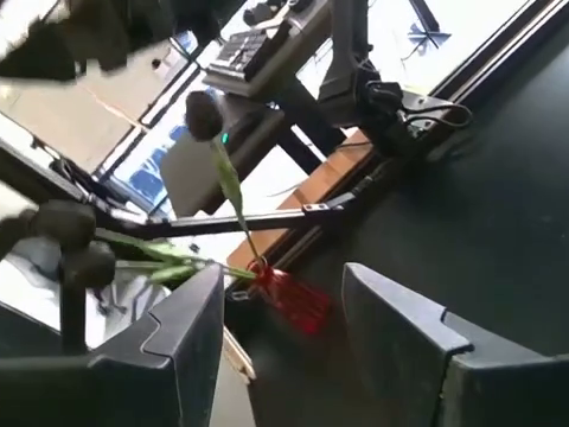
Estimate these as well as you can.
* **measured depth of the surface at (x=202, y=155):** 42.1 inches
* **depth to the surface at (x=308, y=249):** 23.7 inches
* **the surface at (x=394, y=174) depth estimate:** 22.5 inches
* **depth difference (the surface at (x=407, y=231) farther than the surface at (x=370, y=397)):** 4.1 inches
* **the surface at (x=5, y=65) observed depth:** 11.3 inches
